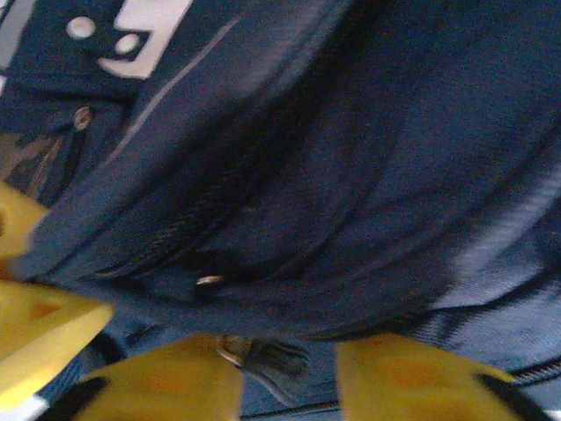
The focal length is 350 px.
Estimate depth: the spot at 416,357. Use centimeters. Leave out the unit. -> 7.0
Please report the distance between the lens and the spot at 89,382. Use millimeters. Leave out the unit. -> 63
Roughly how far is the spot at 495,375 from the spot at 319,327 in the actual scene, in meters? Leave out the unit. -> 0.034
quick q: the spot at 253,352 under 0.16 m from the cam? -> Yes.
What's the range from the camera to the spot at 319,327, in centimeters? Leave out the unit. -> 7.4
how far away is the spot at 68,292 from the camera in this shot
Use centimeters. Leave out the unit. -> 9.0
